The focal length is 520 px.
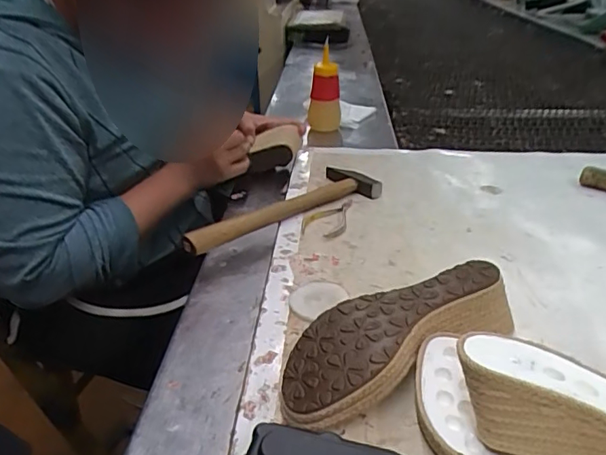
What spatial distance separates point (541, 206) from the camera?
0.696 meters

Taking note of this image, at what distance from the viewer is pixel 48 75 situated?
1.948ft

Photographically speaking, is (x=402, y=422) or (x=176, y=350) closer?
(x=402, y=422)

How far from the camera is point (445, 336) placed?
0.419m

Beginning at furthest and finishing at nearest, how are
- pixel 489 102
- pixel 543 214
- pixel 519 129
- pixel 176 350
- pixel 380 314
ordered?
pixel 489 102, pixel 519 129, pixel 543 214, pixel 176 350, pixel 380 314

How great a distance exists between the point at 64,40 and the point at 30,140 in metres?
0.131

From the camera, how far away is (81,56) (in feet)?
2.044

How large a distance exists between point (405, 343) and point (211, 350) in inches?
7.27

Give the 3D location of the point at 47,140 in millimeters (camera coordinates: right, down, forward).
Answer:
(-294, -100, 599)

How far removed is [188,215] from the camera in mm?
837

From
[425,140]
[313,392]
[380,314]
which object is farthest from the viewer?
[425,140]

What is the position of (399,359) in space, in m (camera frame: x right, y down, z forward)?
(0.072, 0.098, 0.388)

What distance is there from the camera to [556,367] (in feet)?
1.045

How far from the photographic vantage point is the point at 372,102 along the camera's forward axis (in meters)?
1.159

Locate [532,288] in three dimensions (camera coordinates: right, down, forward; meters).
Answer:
(0.230, 0.062, 0.523)

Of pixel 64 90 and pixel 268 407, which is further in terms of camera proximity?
pixel 64 90

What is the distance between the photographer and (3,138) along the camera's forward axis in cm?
57.2

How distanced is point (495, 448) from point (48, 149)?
0.546 metres

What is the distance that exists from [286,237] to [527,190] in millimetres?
371

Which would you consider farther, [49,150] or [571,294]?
[49,150]

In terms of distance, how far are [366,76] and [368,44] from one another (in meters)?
0.527

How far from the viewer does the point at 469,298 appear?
1.410ft

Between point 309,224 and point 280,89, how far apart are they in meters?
0.659
